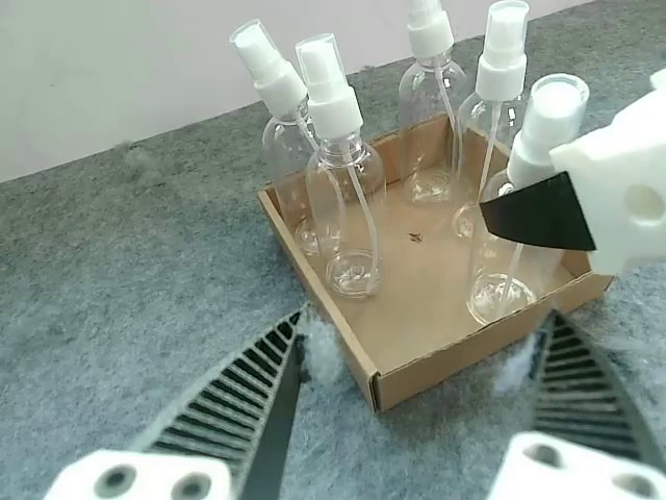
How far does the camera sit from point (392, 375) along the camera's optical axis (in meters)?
0.214

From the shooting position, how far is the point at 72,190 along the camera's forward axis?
0.396 m

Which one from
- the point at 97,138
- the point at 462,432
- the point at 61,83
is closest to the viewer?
the point at 462,432

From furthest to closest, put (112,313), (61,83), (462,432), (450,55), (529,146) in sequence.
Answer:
(61,83) > (112,313) > (450,55) > (462,432) > (529,146)

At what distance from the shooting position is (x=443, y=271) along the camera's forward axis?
29.2cm

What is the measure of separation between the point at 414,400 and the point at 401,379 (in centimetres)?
2.8

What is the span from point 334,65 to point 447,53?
0.286 feet

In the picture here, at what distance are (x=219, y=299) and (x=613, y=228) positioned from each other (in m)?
0.230

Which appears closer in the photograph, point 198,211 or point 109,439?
point 109,439

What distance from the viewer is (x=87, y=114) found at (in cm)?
40.6

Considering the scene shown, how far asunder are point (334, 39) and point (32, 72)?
0.830 feet

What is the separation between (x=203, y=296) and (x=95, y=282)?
0.082 meters

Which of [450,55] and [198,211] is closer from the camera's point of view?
[450,55]

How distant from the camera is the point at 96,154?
0.427m

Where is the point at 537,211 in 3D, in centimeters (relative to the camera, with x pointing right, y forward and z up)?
(6.4, 14.6, 1.2)

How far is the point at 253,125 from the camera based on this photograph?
16.87 inches

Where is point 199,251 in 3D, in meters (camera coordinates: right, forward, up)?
(-0.093, 0.331, -0.001)

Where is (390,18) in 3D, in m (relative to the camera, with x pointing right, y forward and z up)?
(0.054, 0.437, 0.214)

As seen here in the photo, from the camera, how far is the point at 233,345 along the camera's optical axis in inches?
10.87

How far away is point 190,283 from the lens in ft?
1.023

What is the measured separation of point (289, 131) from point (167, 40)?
0.207 metres

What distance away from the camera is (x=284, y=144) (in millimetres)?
258

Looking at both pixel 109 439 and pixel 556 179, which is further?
pixel 109 439
